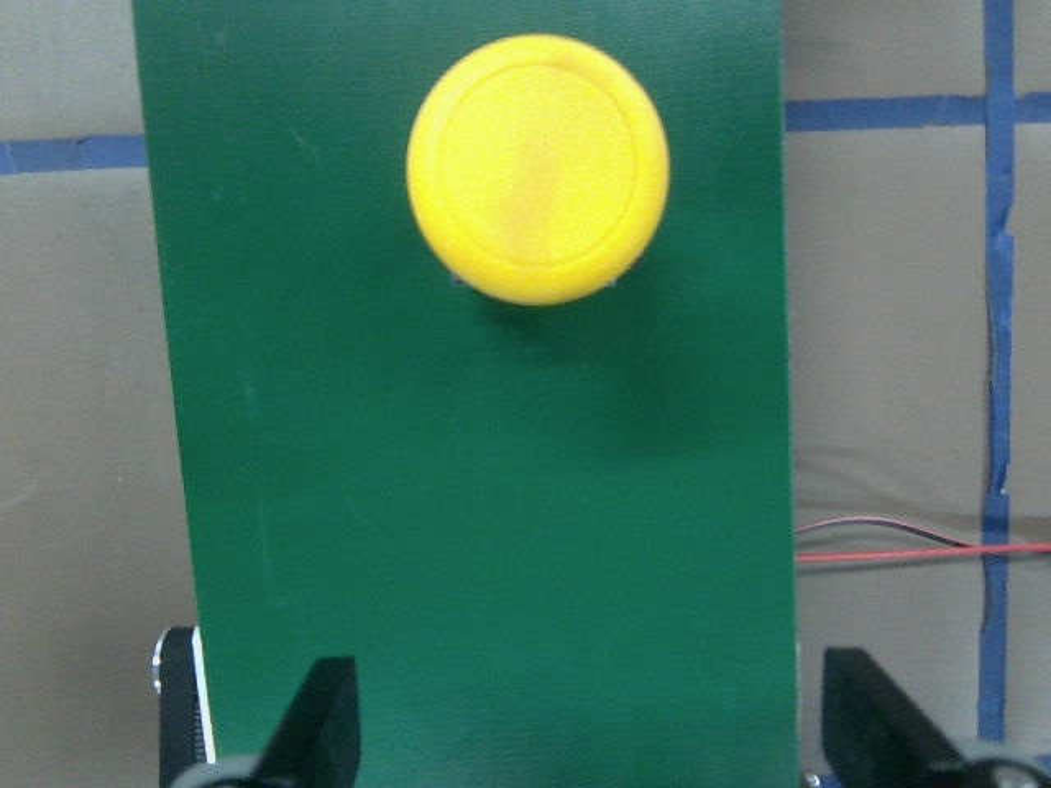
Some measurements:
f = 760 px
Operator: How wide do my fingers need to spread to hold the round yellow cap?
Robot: 5 cm
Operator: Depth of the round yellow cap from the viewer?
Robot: 13 cm
